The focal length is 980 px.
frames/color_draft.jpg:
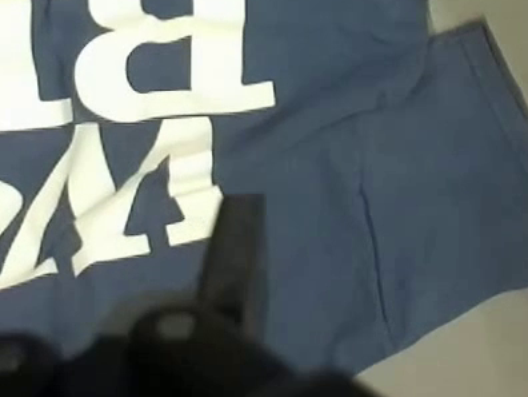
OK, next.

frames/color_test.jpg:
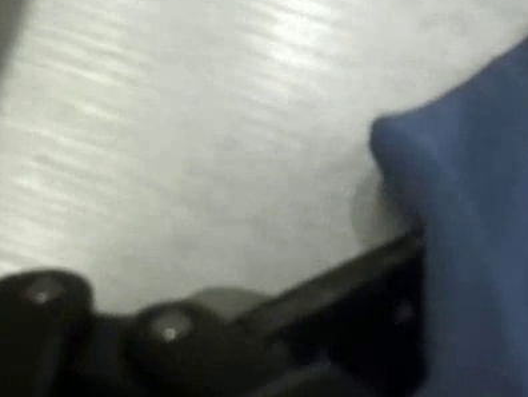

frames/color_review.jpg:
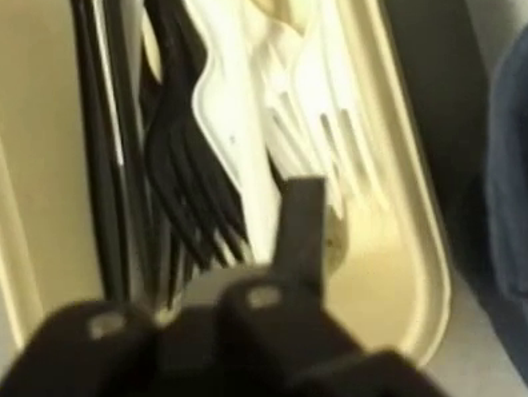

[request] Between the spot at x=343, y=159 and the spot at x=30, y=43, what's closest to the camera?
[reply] The spot at x=343, y=159
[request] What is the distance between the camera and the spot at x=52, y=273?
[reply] 32.1 centimetres
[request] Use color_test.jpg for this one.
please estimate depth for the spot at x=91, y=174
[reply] 15.9 centimetres
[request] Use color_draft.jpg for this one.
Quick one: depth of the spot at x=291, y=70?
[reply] 56.0 centimetres
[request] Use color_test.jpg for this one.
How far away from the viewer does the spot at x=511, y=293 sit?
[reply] 14.8 centimetres
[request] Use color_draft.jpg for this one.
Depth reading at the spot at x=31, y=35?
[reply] 53.4 centimetres
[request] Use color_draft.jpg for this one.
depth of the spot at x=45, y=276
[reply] 60.0 centimetres
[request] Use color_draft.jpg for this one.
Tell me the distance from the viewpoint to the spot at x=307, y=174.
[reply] 59.6 centimetres
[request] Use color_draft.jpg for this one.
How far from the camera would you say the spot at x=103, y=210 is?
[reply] 58.6 centimetres
